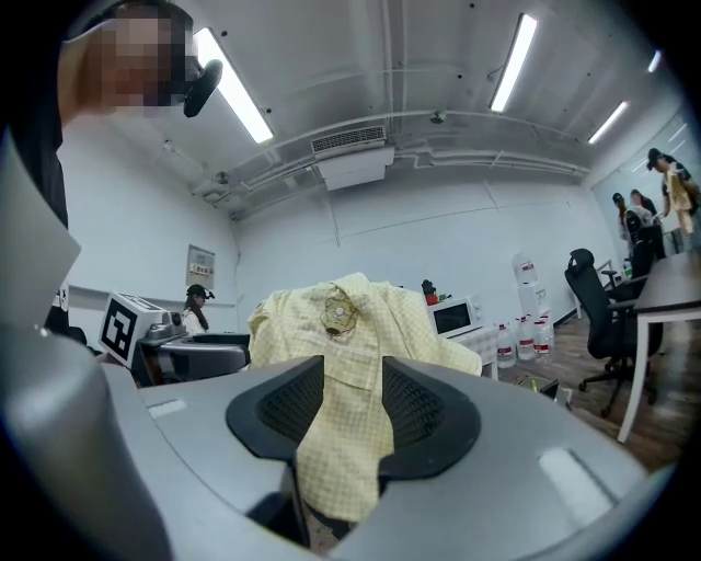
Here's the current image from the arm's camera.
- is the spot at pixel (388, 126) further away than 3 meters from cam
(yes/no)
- No
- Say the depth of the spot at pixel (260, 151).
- It's 1.55 meters away.
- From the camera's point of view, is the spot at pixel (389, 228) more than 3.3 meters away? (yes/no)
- No
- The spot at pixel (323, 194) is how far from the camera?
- I'd estimate 2.45 meters.
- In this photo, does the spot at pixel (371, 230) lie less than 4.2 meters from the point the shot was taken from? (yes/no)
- Yes
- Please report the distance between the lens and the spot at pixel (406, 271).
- The depth is 2.14 meters.
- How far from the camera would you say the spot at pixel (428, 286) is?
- Around 1.26 meters.
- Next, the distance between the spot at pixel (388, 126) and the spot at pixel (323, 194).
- Around 1.38 meters, point to point.
